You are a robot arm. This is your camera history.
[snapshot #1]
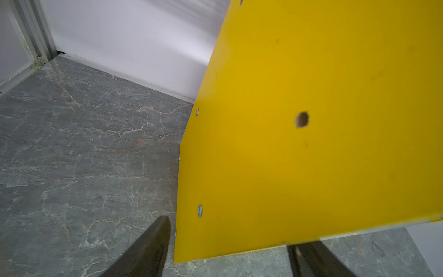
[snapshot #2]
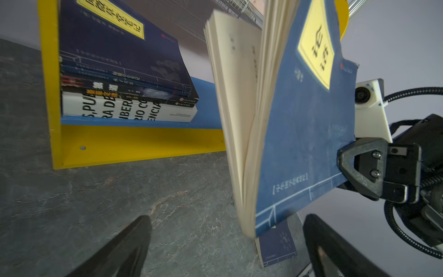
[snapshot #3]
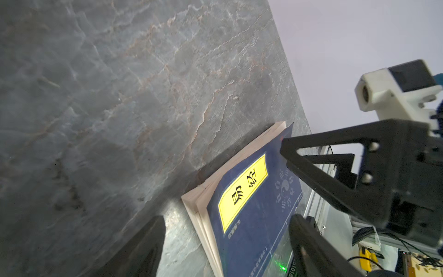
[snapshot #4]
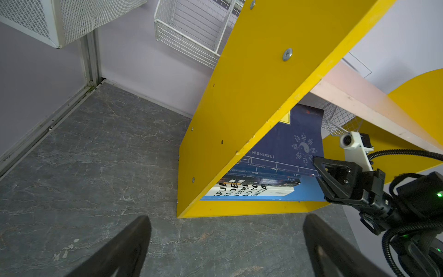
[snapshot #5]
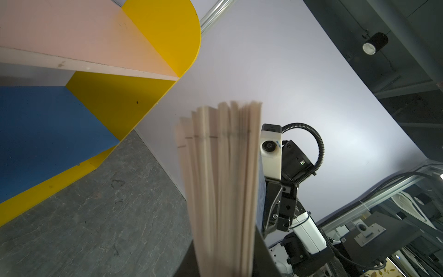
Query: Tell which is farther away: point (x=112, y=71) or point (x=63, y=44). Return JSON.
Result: {"estimate": "point (x=112, y=71)"}
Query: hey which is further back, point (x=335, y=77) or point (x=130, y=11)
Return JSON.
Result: {"estimate": "point (x=335, y=77)"}
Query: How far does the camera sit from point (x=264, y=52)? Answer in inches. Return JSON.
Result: {"estimate_in": 27.8}
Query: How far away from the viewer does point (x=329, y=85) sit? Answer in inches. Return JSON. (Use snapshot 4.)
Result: {"estimate_in": 5.1}
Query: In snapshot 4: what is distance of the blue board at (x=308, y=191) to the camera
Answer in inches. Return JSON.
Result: {"estimate_in": 18.2}
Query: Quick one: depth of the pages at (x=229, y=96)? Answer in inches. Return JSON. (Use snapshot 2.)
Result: {"estimate_in": 3.3}
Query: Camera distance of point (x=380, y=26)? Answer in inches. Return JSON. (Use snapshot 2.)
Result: {"estimate_in": 23.9}
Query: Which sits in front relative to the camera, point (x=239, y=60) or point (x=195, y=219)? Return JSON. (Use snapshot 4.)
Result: {"estimate": "point (x=239, y=60)"}
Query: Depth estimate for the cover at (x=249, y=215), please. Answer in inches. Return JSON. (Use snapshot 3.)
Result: {"estimate_in": 6.7}
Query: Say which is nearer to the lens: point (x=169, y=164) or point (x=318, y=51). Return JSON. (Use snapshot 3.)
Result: {"estimate": "point (x=169, y=164)"}
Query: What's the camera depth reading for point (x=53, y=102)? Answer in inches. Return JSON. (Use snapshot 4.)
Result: {"estimate_in": 16.3}
